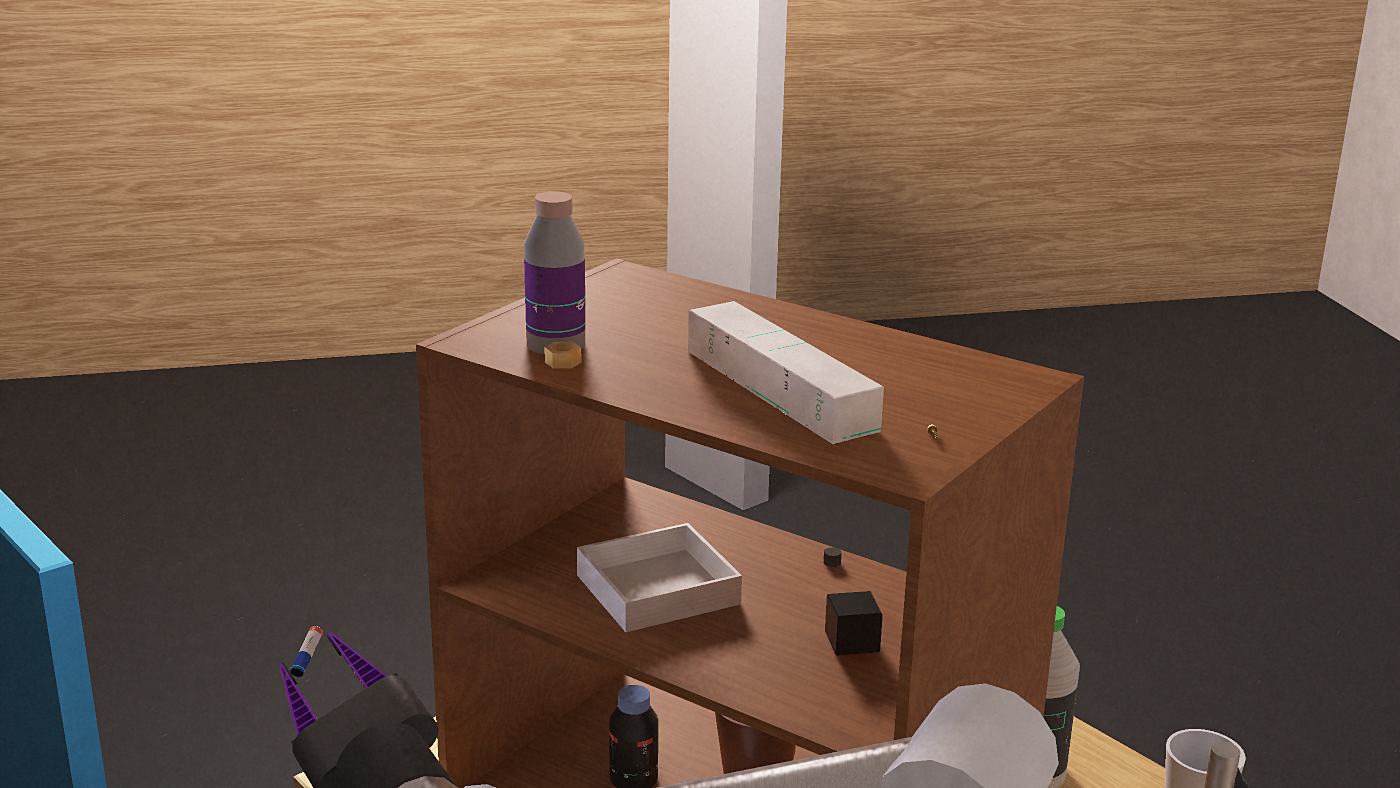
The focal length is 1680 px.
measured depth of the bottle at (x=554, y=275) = 135cm.
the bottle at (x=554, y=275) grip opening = 5cm.
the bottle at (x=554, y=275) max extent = 12cm.
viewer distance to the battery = 130cm.
